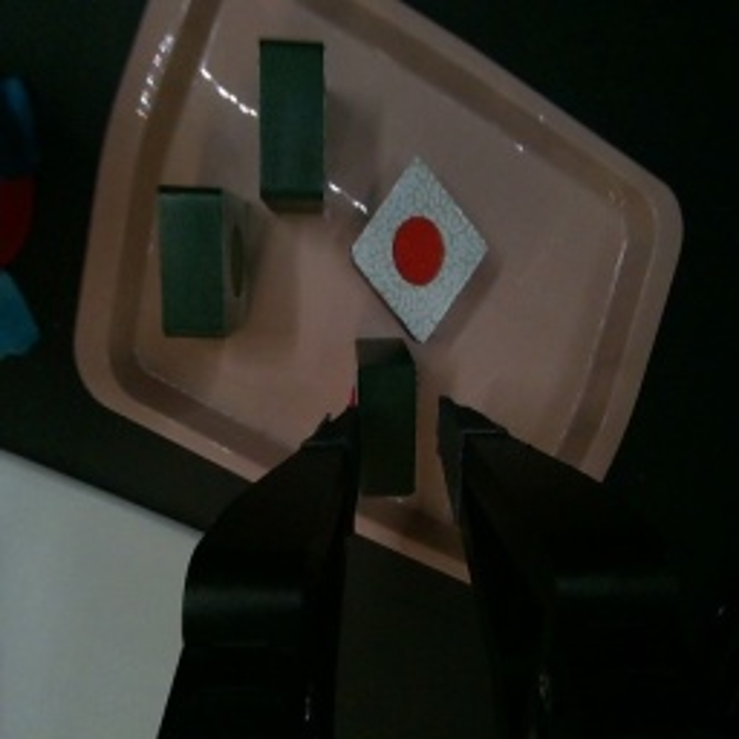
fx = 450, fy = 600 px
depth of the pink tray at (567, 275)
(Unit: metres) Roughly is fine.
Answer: Approximately 0.19 m.
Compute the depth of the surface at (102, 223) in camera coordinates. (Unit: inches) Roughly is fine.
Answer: 7 in.
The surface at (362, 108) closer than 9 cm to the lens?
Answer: no
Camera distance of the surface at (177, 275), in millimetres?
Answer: 138 mm, roughly.
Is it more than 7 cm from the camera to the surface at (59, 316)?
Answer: yes
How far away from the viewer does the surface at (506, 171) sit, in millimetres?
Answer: Maybe 182 mm.
